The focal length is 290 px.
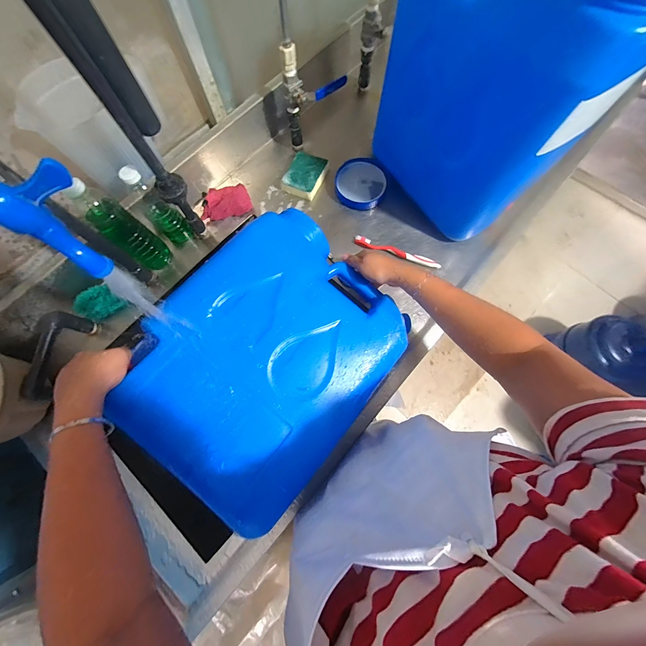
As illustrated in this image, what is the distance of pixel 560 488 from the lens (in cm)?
20.1

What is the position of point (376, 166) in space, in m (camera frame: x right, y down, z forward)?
(0.123, -0.359, 0.661)

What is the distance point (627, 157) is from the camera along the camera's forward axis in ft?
5.433

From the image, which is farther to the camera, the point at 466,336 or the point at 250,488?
the point at 466,336

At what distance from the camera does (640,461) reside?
0.188m

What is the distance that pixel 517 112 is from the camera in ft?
1.238

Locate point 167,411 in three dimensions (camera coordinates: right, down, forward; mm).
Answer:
(-196, 112, 363)

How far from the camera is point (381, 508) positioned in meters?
0.264

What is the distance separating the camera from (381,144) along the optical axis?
61.6 centimetres

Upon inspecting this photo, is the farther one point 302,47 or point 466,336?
point 302,47

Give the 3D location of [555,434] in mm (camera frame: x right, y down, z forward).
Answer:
(208, 100, 258)

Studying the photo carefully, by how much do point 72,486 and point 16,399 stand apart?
371 mm

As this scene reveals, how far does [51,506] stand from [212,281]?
0.282 metres

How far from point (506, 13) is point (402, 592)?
565mm

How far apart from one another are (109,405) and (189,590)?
36.0 cm

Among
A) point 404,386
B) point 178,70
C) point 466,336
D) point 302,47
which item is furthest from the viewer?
point 404,386

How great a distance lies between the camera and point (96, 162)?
0.498 metres

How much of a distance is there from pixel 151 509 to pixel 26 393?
0.942 ft

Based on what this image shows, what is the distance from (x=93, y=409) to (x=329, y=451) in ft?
0.932

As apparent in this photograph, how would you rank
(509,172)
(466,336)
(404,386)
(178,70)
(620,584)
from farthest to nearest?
1. (404,386)
2. (178,70)
3. (509,172)
4. (466,336)
5. (620,584)

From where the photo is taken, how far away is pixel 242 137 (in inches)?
25.44

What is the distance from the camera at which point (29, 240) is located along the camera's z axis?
608 mm

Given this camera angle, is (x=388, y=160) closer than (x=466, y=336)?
No
